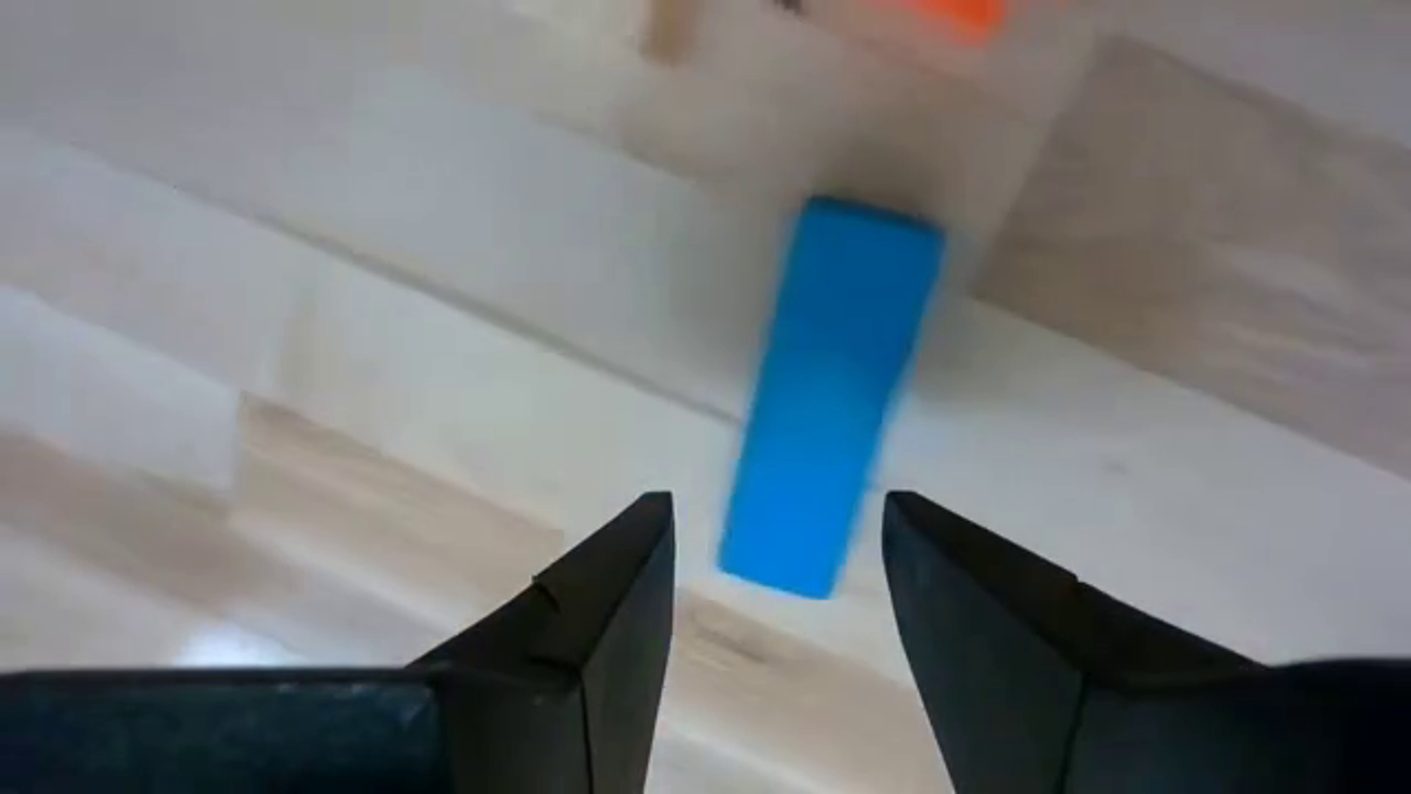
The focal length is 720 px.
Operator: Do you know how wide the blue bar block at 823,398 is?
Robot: Approx. 24 mm.
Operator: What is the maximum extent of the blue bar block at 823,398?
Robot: Approx. 75 mm.
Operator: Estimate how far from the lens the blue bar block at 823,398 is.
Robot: Approx. 127 mm.
